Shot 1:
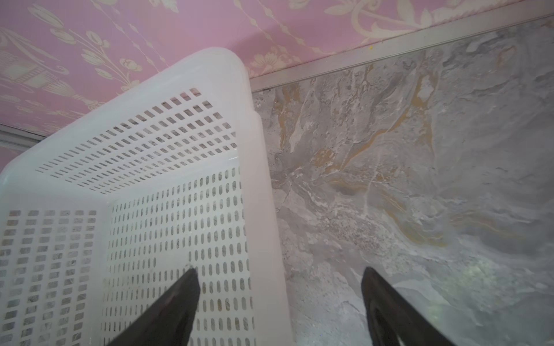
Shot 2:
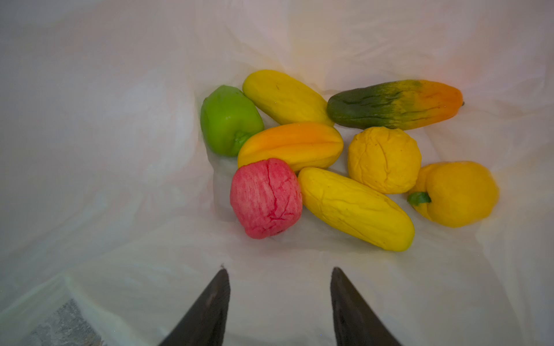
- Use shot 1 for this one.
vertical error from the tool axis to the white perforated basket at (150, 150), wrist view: Up 0.7 centimetres.
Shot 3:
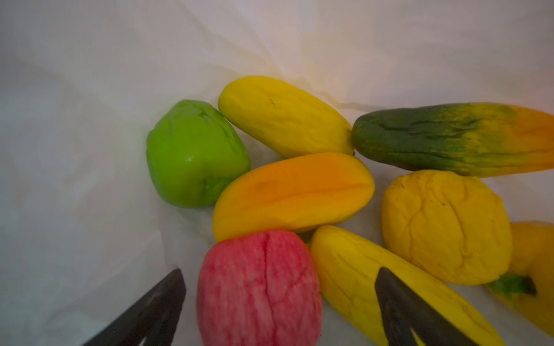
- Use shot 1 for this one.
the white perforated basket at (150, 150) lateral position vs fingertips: Left 14.1 centimetres.
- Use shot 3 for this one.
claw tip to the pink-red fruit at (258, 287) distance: 1.0 centimetres.
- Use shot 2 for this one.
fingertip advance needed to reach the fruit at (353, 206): 8.3 centimetres.
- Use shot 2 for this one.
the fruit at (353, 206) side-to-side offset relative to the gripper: Right 7.1 centimetres.
